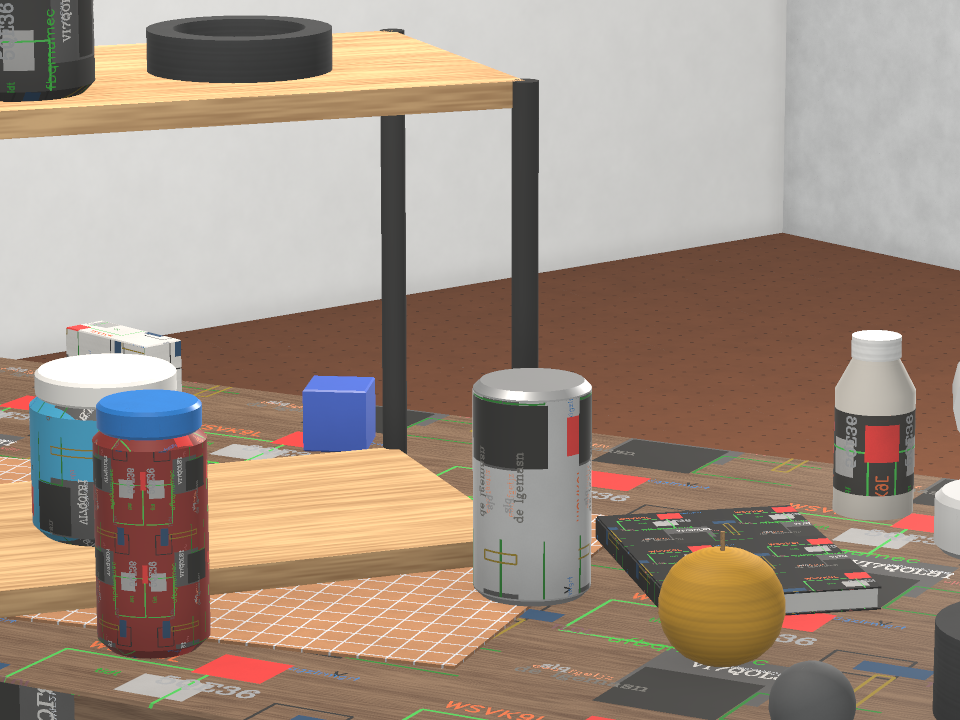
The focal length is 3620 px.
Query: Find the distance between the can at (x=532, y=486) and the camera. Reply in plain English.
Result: Depth: 198cm.
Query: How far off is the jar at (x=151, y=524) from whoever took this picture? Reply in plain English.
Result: Its depth is about 189cm.
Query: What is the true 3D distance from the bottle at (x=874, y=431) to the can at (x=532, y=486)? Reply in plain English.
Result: The distance is about 28cm.
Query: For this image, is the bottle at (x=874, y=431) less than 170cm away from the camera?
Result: No
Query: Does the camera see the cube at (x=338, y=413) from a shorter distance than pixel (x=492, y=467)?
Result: No
